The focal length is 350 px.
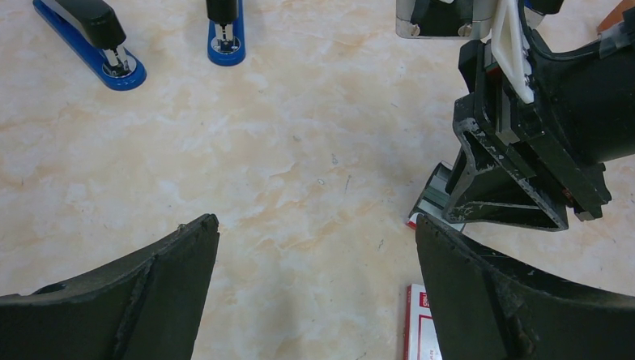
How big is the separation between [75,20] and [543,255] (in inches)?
16.36

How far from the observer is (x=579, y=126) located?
0.158m

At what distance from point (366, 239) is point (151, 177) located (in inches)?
6.86

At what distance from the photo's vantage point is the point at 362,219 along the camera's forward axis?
27.6cm

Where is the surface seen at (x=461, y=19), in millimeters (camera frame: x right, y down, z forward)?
(59, -66, 143)

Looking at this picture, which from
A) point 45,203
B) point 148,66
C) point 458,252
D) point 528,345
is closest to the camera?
point 528,345

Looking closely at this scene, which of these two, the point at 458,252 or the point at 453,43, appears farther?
the point at 453,43

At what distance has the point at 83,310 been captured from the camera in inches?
2.47

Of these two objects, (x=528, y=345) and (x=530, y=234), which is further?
(x=530, y=234)

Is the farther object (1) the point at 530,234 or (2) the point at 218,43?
(2) the point at 218,43

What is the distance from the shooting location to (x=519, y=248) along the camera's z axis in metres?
0.281

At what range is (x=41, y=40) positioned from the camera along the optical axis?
1.079ft

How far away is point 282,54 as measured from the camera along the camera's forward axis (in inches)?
14.12

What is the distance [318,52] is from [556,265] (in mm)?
291

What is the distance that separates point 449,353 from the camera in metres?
0.112

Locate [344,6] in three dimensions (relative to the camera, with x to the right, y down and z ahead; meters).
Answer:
(0.032, -0.205, 0.412)

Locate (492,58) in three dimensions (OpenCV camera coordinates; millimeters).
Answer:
(85, -59, 169)

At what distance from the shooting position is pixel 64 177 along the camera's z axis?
0.863 ft

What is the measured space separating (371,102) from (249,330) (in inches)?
8.99

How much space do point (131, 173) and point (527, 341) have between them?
278mm

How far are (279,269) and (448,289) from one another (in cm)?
15.5

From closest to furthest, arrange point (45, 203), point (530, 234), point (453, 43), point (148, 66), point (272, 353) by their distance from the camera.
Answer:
point (272, 353)
point (45, 203)
point (530, 234)
point (148, 66)
point (453, 43)

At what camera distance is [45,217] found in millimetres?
246
